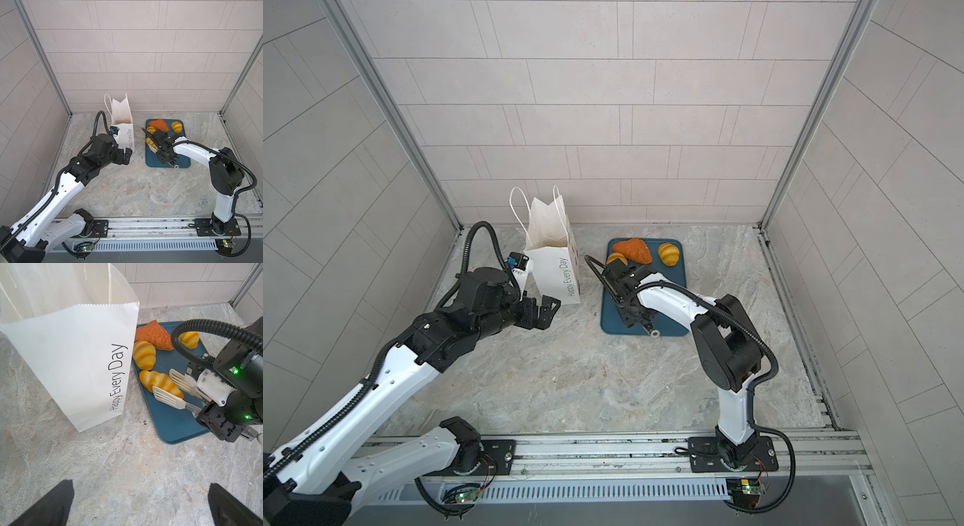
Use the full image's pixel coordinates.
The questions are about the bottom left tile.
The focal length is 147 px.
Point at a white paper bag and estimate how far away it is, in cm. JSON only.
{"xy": [74, 354], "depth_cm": 15.2}
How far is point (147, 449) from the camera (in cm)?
35.7
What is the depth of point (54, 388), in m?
0.177
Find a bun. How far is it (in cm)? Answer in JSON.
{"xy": [144, 354], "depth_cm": 41.7}
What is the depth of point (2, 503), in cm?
27.0
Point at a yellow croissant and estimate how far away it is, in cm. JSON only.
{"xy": [188, 339], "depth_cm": 49.1}
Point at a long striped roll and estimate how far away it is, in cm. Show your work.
Pixel: (160, 382)
Opposite edges: (139, 379), (177, 386)
Size in pixels = sqrt((177 - 139)^2 + (386 - 379)^2) = 39 px
Real size: about 10.5 cm
Distance from the camera = focal length * real size / size in pixels = 147 * 10.5 / 39 = 39.6 cm
